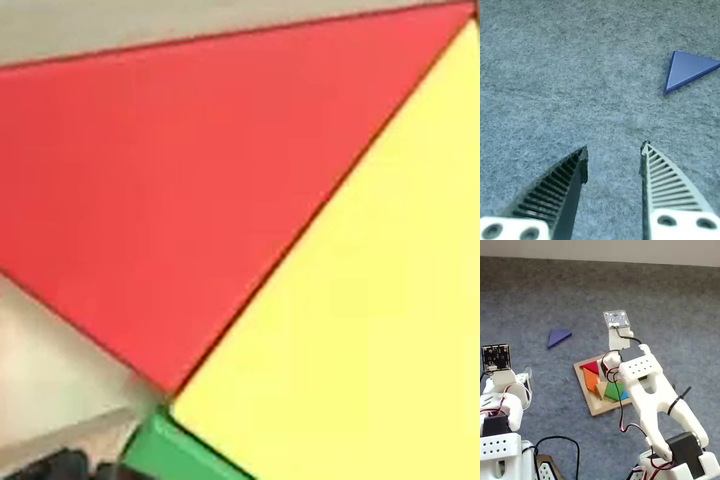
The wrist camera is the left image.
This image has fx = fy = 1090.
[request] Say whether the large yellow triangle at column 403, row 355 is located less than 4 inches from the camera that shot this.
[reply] no
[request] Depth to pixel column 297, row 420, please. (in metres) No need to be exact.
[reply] around 0.16 metres
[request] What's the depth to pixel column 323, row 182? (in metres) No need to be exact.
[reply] around 0.15 metres
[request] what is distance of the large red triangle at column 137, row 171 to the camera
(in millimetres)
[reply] around 152 millimetres
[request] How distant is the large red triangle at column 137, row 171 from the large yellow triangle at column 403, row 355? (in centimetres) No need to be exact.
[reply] around 5 centimetres
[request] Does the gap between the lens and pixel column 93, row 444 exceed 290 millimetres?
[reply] no
